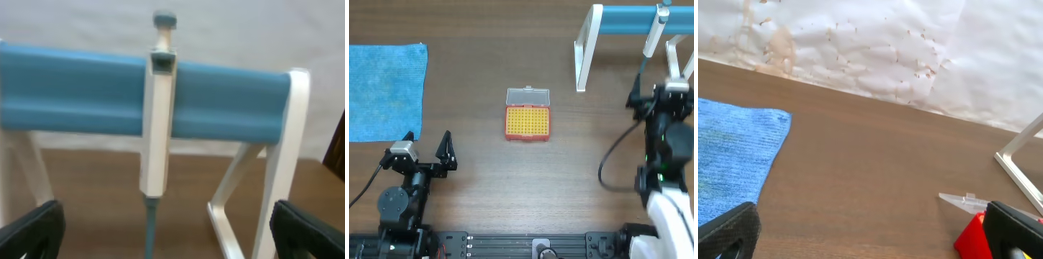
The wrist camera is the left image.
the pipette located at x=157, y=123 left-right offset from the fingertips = left by 1.1 centimeters
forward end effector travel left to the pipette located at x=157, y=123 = 11.8 centimeters
